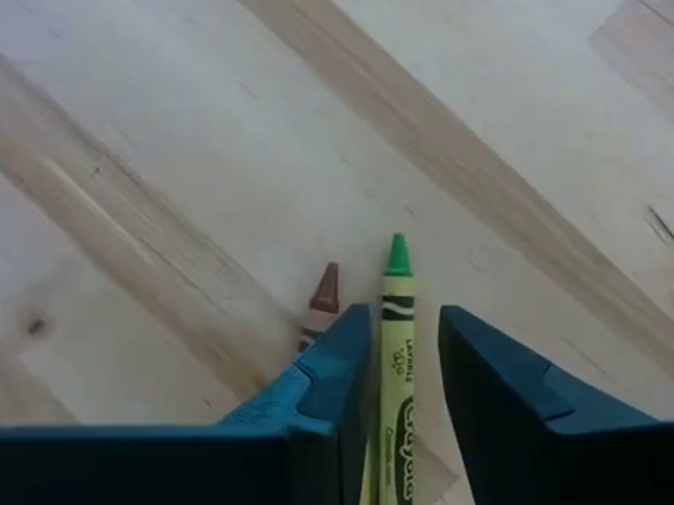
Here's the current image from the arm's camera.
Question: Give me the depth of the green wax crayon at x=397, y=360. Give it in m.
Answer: It's roughly 0.126 m from the lens.

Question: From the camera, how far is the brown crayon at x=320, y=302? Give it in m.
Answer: About 0.137 m.

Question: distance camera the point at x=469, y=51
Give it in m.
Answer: Depth: 0.140 m.

